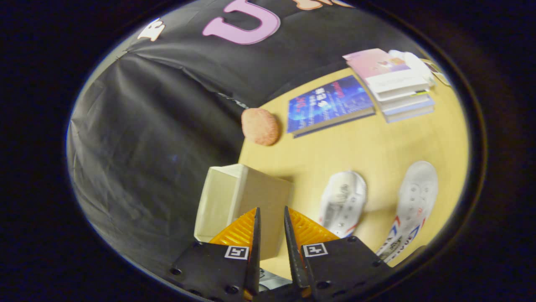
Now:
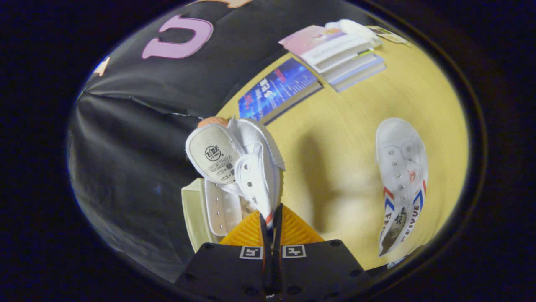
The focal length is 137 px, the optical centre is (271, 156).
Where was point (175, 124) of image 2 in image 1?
[218, 104]
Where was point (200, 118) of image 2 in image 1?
[243, 105]
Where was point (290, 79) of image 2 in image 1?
[348, 96]
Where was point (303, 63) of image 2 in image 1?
[363, 85]
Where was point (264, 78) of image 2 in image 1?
[321, 87]
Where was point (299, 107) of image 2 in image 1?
[349, 125]
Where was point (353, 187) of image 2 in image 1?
[372, 210]
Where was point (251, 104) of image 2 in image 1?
[303, 108]
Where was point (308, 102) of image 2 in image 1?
[359, 123]
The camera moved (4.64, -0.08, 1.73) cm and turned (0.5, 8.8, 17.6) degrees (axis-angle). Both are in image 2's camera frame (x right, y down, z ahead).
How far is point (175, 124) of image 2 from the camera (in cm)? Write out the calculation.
In image 1: (218, 104)
Lens distortion: too large to triangulate
Depth ≈ 61.7 cm
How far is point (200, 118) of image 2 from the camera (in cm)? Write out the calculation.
In image 1: (243, 105)
Lens distortion: too large to triangulate
Depth ≈ 74.3 cm
